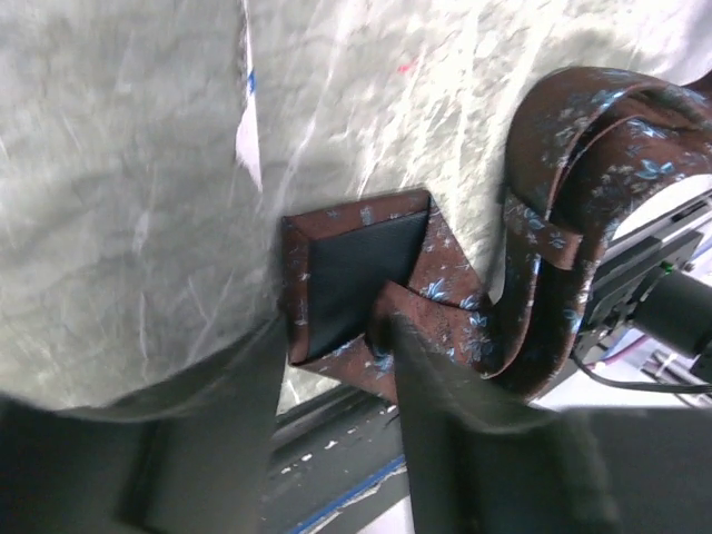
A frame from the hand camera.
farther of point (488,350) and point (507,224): point (488,350)
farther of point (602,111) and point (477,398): point (602,111)
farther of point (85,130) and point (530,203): point (530,203)
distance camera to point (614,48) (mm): 189
